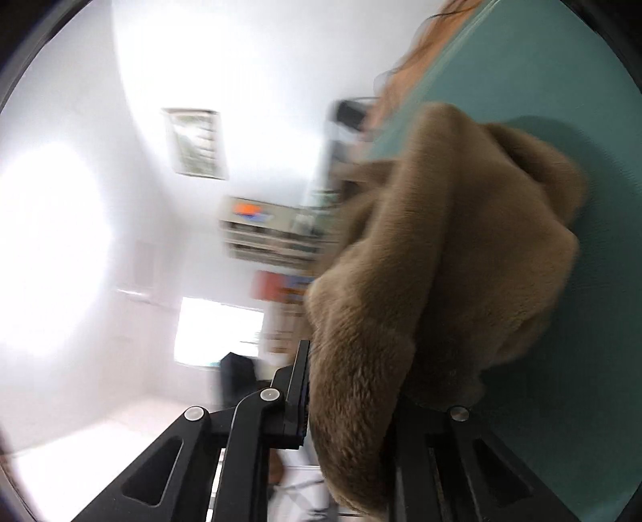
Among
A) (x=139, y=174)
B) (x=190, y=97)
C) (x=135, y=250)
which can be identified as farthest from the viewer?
(x=135, y=250)

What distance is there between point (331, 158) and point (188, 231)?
335.9cm

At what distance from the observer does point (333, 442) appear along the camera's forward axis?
0.214ft

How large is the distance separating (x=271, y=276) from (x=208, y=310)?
1.40m

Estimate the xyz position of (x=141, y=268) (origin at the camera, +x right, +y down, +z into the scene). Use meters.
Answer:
(-2.902, -0.230, 3.104)

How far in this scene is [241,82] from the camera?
1455 mm

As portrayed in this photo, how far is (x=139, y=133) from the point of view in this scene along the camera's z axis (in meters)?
1.85

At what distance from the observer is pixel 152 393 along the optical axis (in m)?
3.67

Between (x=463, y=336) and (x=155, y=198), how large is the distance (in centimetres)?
417.8

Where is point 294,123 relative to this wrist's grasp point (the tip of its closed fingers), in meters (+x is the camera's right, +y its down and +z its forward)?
(-0.283, -1.496, 1.783)

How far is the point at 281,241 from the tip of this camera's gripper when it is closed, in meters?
3.56

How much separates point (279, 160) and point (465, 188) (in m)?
2.74

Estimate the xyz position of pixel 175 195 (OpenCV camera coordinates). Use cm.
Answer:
(-227.6, -132.6, 308.0)

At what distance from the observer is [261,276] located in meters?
4.17

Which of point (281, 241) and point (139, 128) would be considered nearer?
point (139, 128)

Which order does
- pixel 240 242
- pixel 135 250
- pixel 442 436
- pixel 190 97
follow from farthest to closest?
pixel 240 242 > pixel 135 250 > pixel 190 97 > pixel 442 436

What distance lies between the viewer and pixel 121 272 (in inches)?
100.76

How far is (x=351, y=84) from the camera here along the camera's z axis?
56.82 inches

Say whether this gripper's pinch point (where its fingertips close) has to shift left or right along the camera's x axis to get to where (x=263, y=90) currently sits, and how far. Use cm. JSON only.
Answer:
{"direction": "left", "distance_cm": 52.0}

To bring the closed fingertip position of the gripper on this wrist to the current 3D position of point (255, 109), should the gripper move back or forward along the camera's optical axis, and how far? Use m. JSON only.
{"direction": "forward", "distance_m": 1.632}

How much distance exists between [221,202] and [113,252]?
1748 millimetres

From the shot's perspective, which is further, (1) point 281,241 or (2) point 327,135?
(1) point 281,241

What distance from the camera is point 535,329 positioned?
72 millimetres

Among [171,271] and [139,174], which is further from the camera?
[171,271]

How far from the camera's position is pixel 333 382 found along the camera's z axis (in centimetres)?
6.9

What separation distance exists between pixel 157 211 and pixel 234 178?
162.2 cm

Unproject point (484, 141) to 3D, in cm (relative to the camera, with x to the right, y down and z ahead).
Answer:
(7.6, -6.8, 8.6)
